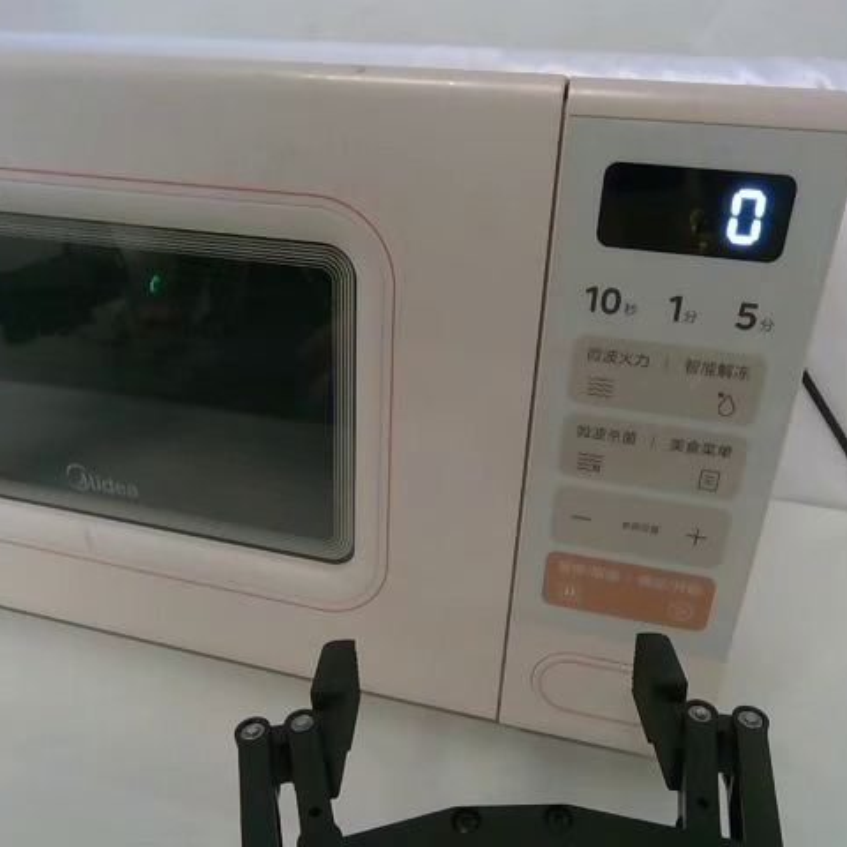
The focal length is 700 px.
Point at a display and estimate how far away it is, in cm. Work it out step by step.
Pixel: (697, 214)
Edges: (601, 202), (789, 220)
Size in pixels = sqrt((789 - 601)^2 + (220 - 202)^2) = 189 px
Actual size ≈ 5.3 cm
Depth = focal length * actual size / size in pixels = 700 * 5.3 / 189 = 19.6 cm
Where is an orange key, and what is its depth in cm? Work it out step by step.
Pixel: (634, 588)
Edges: (543, 575), (710, 605)
Size in pixels = sqrt((710 - 543)^2 + (605 - 575)^2) = 170 px
Actual size ≈ 5.9 cm
Depth = focal length * actual size / size in pixels = 700 * 5.9 / 170 = 24.3 cm
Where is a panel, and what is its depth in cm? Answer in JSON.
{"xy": [667, 406], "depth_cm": 22.1}
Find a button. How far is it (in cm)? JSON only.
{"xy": [592, 678], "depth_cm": 26.5}
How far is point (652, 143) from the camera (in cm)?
19.5
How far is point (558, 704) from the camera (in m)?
0.274
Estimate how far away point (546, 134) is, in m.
0.201
